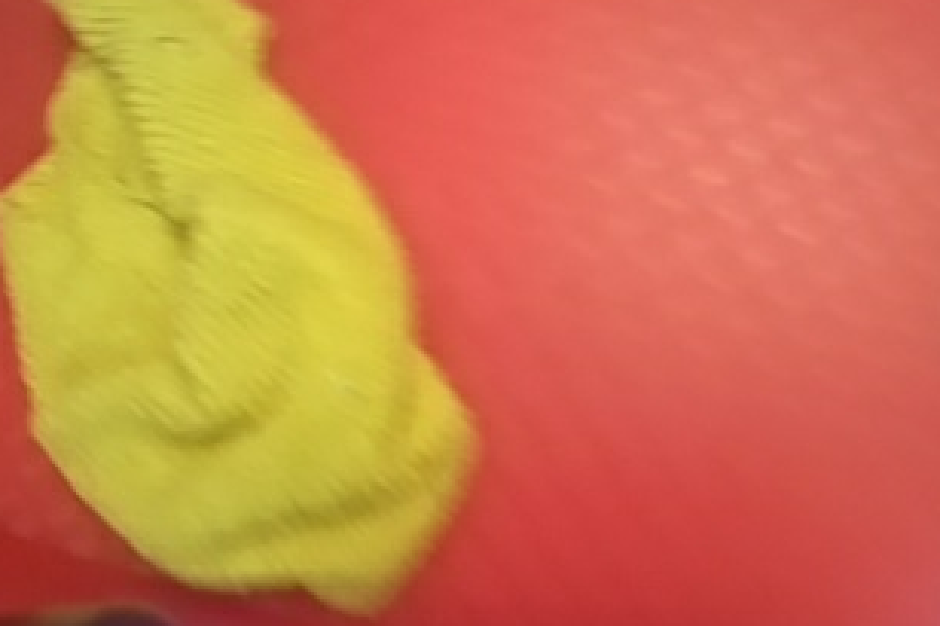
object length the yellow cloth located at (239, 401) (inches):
4.0
